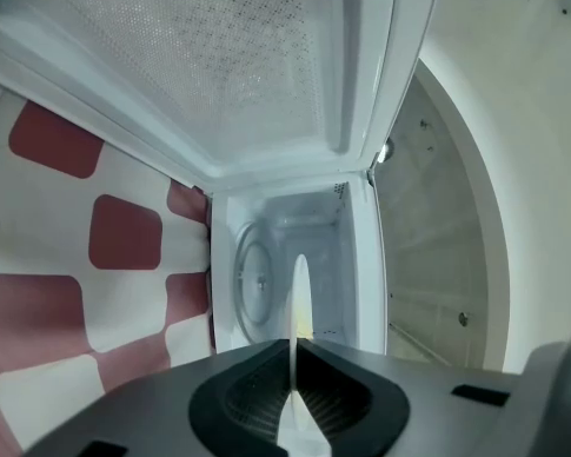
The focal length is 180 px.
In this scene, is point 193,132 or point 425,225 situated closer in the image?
point 193,132

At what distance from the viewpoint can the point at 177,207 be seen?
0.726 feet

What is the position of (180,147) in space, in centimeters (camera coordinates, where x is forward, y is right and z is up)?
(16.2, -10.6, 8.5)

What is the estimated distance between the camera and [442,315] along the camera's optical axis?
2.495 meters

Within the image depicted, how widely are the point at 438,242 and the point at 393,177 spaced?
85.90 inches

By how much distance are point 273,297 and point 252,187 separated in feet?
0.899

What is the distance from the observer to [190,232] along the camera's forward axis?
24.1cm

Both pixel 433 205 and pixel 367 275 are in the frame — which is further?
pixel 433 205

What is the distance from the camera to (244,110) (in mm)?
139

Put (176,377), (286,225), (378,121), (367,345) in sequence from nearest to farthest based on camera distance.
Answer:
1. (176,377)
2. (378,121)
3. (367,345)
4. (286,225)

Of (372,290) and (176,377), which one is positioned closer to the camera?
(176,377)

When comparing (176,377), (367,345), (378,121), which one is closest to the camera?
(176,377)

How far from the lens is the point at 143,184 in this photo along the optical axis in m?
0.171

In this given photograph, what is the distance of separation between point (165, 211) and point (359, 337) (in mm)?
292

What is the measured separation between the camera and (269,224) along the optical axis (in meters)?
0.444

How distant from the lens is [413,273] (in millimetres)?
3656

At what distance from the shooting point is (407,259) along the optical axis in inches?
154.25

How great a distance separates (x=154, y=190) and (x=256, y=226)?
0.648 ft

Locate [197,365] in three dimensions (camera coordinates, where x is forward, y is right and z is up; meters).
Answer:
(0.061, -0.041, -0.061)

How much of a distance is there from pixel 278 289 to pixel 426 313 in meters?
4.330

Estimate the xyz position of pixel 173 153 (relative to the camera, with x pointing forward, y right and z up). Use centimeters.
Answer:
(16.2, -11.4, 7.9)

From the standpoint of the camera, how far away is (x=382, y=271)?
0.650ft

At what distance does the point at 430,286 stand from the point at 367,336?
4201 mm
